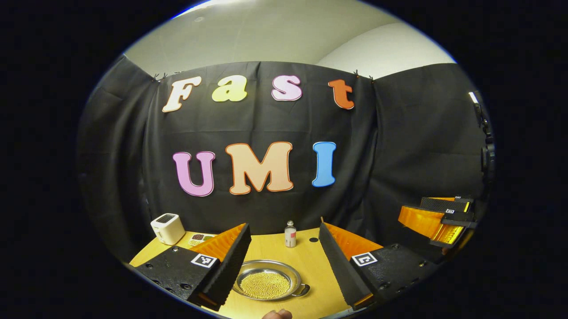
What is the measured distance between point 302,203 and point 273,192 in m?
0.18

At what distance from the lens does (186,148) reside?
2.187 feet

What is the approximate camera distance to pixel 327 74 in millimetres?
734

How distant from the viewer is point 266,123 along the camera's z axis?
0.72 metres

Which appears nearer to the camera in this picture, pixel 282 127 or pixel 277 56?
pixel 282 127

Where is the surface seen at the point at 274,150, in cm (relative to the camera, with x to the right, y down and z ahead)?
(-5.0, -7.5, 72.2)

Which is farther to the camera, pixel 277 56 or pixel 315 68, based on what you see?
pixel 277 56

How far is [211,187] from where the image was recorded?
27.00 inches

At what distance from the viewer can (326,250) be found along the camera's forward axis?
0.351 ft

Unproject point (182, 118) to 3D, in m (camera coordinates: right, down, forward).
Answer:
(-0.616, -0.305, 0.657)

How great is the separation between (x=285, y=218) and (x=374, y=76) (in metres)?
1.23

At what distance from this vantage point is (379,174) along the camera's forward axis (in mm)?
699

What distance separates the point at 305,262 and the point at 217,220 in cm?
54.7

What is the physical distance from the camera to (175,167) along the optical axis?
2.156 feet

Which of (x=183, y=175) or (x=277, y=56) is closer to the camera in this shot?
(x=183, y=175)

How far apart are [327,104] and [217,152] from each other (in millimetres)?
694

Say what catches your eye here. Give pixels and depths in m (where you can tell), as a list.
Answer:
- small bottle (290,234): 0.599 m
- white toaster (167,227)
- wooden table (310,266): 0.448 m
- shallow steel pot (265,282)

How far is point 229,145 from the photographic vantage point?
697 millimetres
